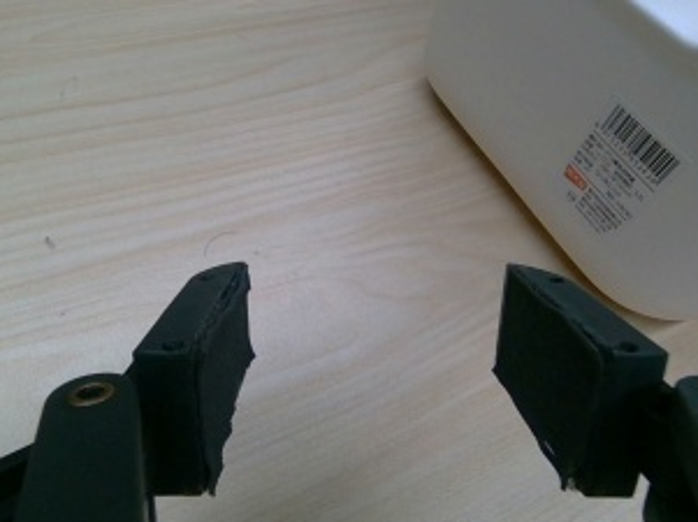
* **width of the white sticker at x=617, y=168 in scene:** 1.3 in
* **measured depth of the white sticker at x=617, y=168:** 5.9 in
